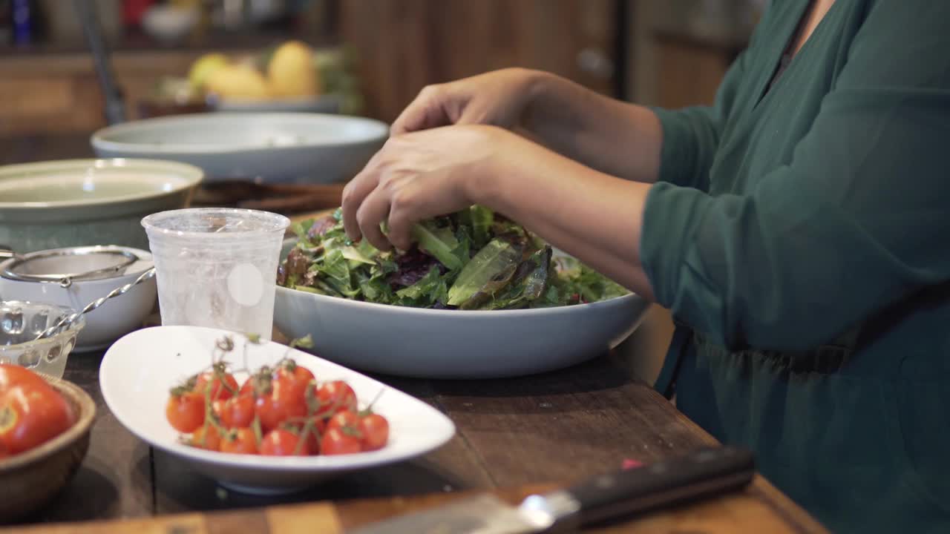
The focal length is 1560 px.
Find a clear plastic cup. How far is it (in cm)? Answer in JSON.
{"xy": [217, 267], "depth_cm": 128.3}
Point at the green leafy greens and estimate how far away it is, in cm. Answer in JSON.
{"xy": [443, 266], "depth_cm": 137.0}
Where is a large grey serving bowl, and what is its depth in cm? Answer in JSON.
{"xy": [453, 335], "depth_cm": 128.1}
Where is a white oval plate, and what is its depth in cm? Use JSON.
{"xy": [253, 474], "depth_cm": 107.9}
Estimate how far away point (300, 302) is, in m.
1.326
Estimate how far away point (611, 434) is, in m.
1.214
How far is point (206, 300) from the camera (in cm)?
129.3
